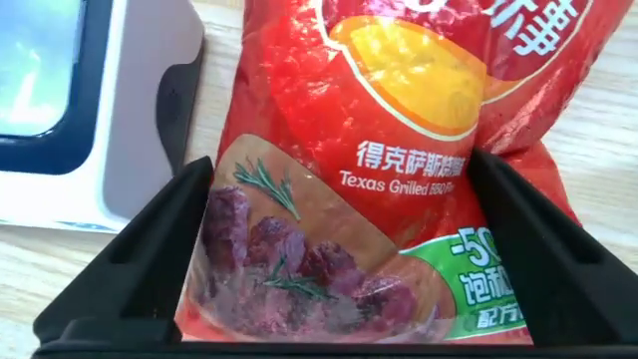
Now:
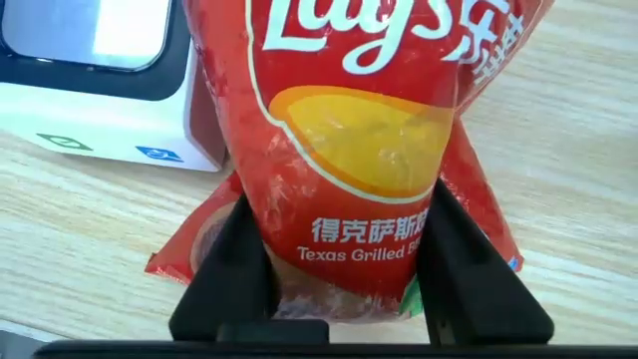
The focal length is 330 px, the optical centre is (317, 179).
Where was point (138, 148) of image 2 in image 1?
[61, 222]
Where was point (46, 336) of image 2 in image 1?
out of view
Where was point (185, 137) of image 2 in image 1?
[105, 212]
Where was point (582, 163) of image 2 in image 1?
[584, 202]
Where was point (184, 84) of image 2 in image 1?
[96, 147]
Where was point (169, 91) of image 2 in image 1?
[81, 158]
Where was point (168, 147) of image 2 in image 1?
[93, 222]
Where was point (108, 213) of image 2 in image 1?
[36, 290]
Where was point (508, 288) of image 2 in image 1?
on the gripper
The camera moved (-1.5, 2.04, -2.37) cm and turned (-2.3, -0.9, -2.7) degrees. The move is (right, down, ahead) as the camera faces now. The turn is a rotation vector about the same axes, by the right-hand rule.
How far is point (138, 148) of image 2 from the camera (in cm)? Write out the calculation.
Match in image 1: (61, 222)
Lens distortion: small
With the camera's turn undone = (61, 222) rotated by (2.3, 0.9, 2.7) degrees = (69, 196)
Parallax in x = 69 - 138 = -69 px
Pixels from centre = 69 - 317 = -248 px
Depth = (focal length × move right - pixels from centre × move ahead) / parallax = (330 × (-1.5) - (-248) × (-2.37)) / (-69) = (-495 - 587.76) / (-69) = -1082.76 / (-69) = 15.7 cm
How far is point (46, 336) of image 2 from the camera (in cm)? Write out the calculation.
Match in image 1: out of view, so can't triangulate
Depth ≈ 17.0 cm
